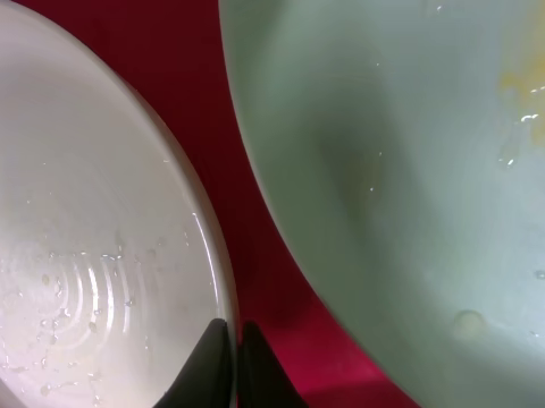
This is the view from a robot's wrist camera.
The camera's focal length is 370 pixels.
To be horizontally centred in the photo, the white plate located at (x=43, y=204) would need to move right.
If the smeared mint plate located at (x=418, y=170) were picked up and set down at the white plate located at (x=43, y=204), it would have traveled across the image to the left.
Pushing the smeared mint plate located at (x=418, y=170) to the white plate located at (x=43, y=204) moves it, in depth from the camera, farther
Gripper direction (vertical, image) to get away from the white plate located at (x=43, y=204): down.
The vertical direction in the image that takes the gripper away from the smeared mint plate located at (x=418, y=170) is down.
